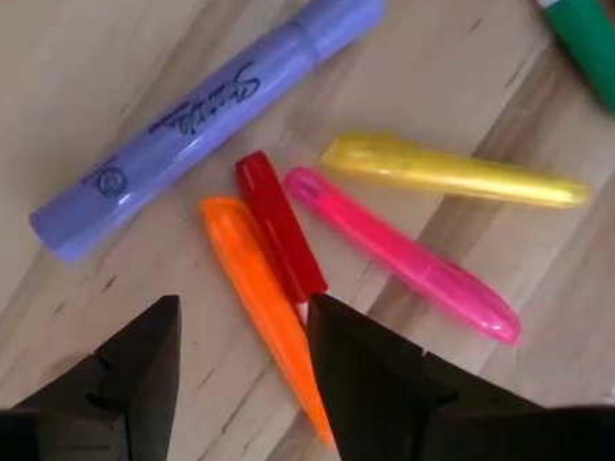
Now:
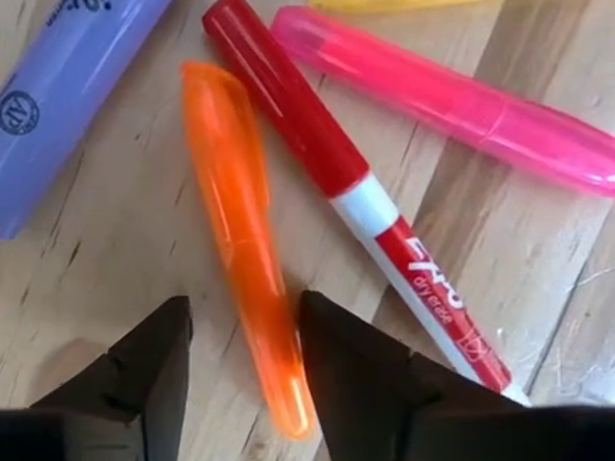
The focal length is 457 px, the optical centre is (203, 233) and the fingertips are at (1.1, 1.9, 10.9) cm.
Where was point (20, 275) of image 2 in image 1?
[62, 289]
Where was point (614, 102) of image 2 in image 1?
[504, 280]
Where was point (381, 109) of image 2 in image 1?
[350, 245]
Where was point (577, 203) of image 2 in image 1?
[473, 339]
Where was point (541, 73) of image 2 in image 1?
[461, 247]
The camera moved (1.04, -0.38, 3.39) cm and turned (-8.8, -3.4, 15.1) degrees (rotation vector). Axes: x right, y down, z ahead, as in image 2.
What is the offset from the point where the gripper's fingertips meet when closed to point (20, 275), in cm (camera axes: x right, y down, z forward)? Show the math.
In image 1: (62, 289)
Lens distortion: small
Without the rotation = (62, 289) rotated by (8.8, 3.4, -15.1) degrees = (102, 249)
Disparity in x = 102 - 20 = 82 px
Pixels from centre = 102 - 203 = -101 px
Depth = (focal length × move right - pixels from centre × move ahead) / disparity = (457 × 1.04 - (-101) × 3.39) / 82 = (475.28 - (-342.39)) / 82 = 817.67 / 82 = 10.0 cm
Right of the camera = (x - centre x) × depth / focal length = (20 - 203) × 10.0 / 457 = -4.0 cm
Down from the camera = (y - centre y) × depth / focal length = (275 - 233) × 10.0 / 457 = 0.9 cm
From the fingertips = (right, down, depth) - fingertips = (-4.0, 0.9, 10.0) - (1.1, 1.9, 10.9) = (-5.1, -1.0, -0.9) cm
Between the fingers? no
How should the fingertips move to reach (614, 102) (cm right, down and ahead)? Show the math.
In image 1: (504, 280)
Lens distortion: small
Without the rotation = (504, 280) rotated by (8.8, 3.4, -15.1) degrees = (540, 123)
Disparity in x = 540 - 614 = -74 px
Pixels from centre = 540 - 203 = 337 px
Depth = (focal length × move right - pixels from centre × move ahead) / disparity = (457 × 1.04 - 337 × 3.39) / (-74) = (475.28 - 1142.43) / (-74) = -667.15 / (-74) = 9.0 cm
Right of the camera = (x - centre x) × depth / focal length = (614 - 203) × 9.0 / 457 = 8.1 cm
Down from the camera = (y - centre y) × depth / focal length = (102 - 233) × 9.0 / 457 = -2.6 cm
From the fingertips = (right, down, depth) - fingertips = (8.1, -2.6, 9.0) - (1.1, 1.9, 10.9) = (7.0, -4.5, -1.9) cm
Between the fingers? no
